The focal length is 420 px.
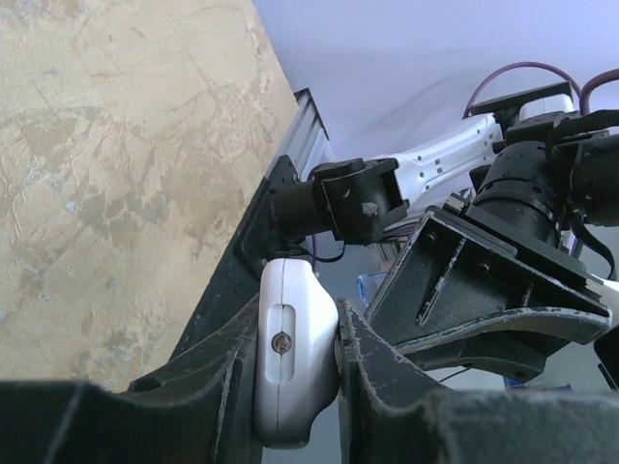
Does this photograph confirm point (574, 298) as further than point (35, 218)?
No

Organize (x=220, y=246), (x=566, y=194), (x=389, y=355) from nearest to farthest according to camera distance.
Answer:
(x=389, y=355) → (x=566, y=194) → (x=220, y=246)

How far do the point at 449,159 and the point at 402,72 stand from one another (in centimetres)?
23.9

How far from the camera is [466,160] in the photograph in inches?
19.66

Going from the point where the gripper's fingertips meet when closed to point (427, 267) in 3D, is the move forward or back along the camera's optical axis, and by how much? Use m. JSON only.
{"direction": "forward", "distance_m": 0.054}

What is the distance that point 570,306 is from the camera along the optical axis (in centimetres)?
19.0

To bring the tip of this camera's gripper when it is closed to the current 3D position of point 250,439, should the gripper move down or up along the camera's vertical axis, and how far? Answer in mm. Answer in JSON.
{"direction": "down", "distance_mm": 24}

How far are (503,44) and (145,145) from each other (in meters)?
0.542

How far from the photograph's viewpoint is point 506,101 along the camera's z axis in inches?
20.28

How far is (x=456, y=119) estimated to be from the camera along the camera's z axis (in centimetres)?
68.9

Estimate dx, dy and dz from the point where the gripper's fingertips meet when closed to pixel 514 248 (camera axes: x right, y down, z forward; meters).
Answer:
(0.103, -0.017, 0.052)

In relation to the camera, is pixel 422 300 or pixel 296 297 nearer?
pixel 296 297

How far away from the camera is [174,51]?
0.392 m

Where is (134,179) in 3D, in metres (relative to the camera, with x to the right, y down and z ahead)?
(-0.129, -0.039, 0.313)

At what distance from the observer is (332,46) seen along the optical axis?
2.124ft

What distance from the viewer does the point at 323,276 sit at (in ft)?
1.985

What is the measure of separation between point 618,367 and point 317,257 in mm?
401

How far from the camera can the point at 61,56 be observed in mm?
277

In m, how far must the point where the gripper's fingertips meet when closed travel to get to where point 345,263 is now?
0.563

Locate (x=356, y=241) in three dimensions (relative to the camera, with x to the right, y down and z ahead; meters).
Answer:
(0.050, 0.010, 0.441)

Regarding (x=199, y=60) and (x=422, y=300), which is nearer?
(x=422, y=300)

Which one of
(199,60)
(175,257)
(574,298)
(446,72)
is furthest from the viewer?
(446,72)

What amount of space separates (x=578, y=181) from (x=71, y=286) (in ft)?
1.003

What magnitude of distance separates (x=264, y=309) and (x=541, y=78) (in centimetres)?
68.8

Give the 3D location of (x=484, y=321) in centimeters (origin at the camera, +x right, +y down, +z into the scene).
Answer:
(7.9, 4.0, 18.3)

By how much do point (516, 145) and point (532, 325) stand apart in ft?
0.491

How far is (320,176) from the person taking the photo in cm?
43.9
